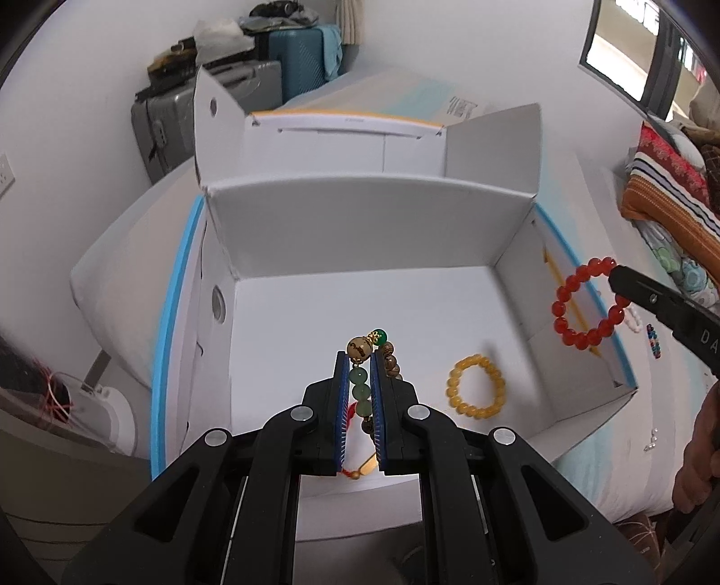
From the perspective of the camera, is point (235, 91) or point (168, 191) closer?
point (168, 191)

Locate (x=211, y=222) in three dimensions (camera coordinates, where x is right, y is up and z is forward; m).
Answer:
(-0.124, 0.061, 0.204)

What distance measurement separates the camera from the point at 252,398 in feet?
0.72

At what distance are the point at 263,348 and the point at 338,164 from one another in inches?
12.26

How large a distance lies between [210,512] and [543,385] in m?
0.33

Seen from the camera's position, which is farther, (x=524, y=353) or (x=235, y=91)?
(x=235, y=91)

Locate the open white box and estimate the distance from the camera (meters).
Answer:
(360, 225), 0.255 meters

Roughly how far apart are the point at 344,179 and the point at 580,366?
0.28m

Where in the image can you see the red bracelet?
(585, 304)

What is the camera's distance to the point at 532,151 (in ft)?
0.79

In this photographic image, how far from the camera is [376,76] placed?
0.83 meters

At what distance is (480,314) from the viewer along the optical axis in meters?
0.30

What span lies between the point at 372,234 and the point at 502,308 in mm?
183

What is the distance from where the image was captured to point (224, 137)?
0.24 metres

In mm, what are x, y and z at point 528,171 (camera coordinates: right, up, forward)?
(197, 144, 253)

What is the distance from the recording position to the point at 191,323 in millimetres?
154

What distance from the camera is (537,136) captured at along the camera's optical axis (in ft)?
0.74

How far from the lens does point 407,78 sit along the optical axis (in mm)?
869

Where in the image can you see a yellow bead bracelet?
(476, 393)

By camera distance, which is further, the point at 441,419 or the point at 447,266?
the point at 447,266
